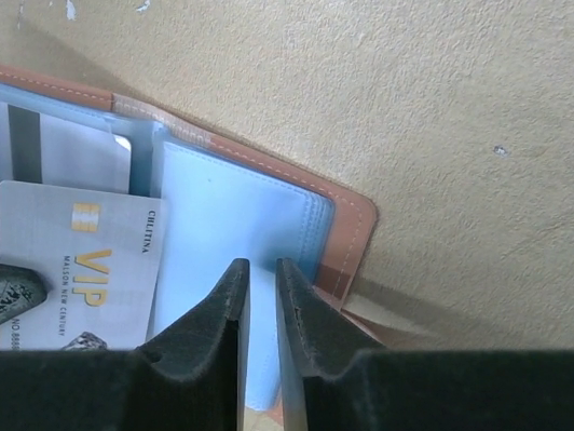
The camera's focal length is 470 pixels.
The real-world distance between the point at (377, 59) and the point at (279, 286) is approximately 2.5 in.
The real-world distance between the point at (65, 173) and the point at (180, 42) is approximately 2.6 in.
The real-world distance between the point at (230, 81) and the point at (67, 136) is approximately 2.5 in.
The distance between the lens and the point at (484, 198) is 4.8 in.
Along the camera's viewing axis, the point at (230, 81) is 5.7 in out.
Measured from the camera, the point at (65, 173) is 6.7 in away.
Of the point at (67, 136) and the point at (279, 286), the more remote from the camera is the point at (67, 136).
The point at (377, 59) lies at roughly 4.8 in from the camera.
